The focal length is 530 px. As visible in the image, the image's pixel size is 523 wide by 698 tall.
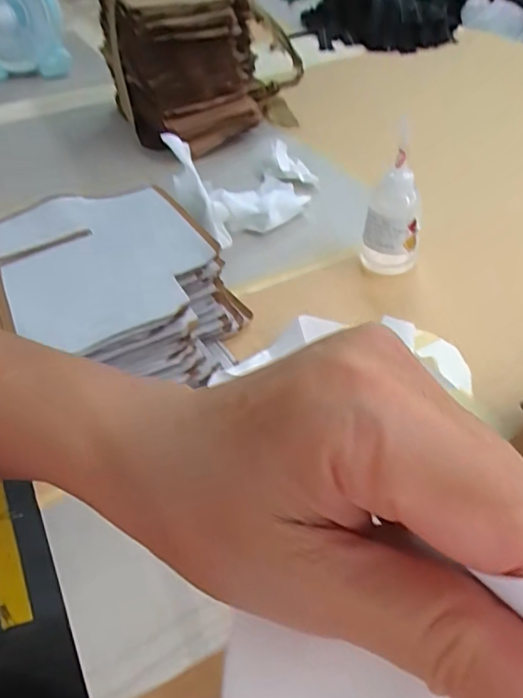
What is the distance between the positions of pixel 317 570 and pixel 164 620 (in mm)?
286

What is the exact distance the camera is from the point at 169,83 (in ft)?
2.523

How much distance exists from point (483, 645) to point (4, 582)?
1.348 metres

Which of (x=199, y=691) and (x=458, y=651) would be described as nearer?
(x=458, y=651)

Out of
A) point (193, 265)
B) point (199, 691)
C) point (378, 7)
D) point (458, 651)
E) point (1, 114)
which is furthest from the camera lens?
point (378, 7)

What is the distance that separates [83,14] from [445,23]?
3.076 feet

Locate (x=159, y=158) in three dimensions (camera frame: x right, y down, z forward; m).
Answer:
(-0.171, -0.318, 0.882)

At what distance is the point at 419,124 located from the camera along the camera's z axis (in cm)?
123.9

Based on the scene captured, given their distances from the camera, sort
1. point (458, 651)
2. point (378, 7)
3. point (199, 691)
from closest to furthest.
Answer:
point (458, 651), point (199, 691), point (378, 7)

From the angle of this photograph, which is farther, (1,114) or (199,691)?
(1,114)

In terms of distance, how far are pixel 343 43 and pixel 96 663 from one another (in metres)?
1.316

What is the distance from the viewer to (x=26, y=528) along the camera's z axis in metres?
1.213

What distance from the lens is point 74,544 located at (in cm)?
38.4

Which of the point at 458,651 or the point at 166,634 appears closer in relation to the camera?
the point at 458,651

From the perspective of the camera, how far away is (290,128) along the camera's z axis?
3.085 ft

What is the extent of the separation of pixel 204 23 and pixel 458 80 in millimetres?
698

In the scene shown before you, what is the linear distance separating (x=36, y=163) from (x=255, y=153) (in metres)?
0.511

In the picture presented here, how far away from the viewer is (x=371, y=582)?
0.106 metres

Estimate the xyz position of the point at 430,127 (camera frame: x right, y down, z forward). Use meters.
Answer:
(0.387, -0.507, 1.209)

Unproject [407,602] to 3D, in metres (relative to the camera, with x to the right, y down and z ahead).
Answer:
(0.028, 0.048, 0.101)

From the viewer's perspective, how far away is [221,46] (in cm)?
78.5

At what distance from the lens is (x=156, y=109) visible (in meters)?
0.810

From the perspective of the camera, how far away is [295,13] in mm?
1488
